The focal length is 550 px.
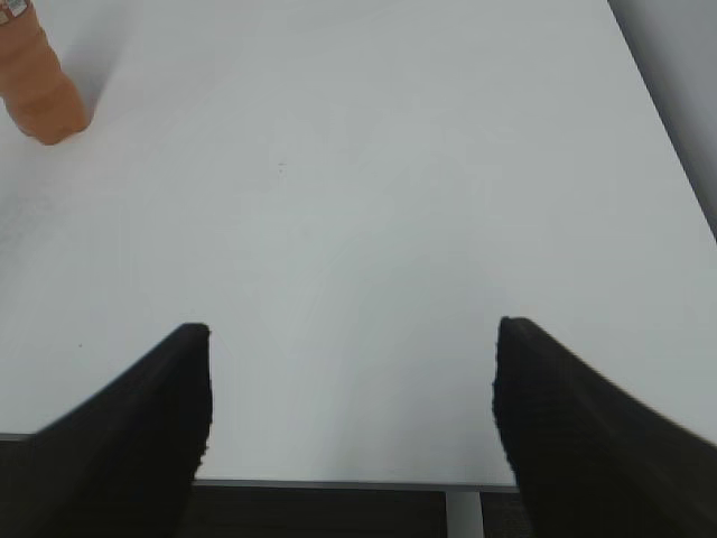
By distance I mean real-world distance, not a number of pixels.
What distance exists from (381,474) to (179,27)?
52.2cm

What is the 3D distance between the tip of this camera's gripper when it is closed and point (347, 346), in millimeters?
262

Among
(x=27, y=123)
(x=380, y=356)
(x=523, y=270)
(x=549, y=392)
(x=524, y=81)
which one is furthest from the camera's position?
(x=524, y=81)

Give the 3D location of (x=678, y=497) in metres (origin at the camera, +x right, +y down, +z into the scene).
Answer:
(0.035, 0.027, 0.061)

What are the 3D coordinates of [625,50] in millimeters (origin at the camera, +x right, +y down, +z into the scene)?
(274, -205, 575)

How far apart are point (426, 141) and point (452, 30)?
0.179 metres

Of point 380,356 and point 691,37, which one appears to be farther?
point 691,37

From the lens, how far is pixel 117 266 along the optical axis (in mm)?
423

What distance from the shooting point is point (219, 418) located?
1.153 feet

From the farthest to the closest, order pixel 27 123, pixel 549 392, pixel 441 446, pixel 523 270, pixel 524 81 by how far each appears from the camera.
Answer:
pixel 524 81 → pixel 27 123 → pixel 523 270 → pixel 441 446 → pixel 549 392

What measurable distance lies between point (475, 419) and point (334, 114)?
1.015 feet

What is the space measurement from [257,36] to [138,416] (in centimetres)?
58.5

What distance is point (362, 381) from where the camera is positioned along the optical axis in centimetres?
36.5

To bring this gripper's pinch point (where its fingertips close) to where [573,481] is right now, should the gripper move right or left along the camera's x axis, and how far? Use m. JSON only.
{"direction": "right", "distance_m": 0.033}

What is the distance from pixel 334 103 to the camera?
0.534 metres

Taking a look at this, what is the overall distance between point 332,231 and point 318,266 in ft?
0.115

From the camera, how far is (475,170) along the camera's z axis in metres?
0.478

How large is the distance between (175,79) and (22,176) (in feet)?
0.562

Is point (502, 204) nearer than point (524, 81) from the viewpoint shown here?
Yes

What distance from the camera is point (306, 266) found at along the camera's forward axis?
0.421 m

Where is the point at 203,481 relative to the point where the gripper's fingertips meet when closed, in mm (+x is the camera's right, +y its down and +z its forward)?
(-93, 114, 211)

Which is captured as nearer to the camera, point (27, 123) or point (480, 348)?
point (480, 348)

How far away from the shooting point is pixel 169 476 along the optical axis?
9.7cm

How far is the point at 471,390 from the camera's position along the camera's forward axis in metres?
0.360

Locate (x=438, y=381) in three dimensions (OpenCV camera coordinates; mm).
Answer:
(51, 88, 364)

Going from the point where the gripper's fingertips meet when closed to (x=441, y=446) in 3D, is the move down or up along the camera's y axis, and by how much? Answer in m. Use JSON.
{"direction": "down", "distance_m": 0.096}

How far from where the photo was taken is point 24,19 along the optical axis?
0.423 m
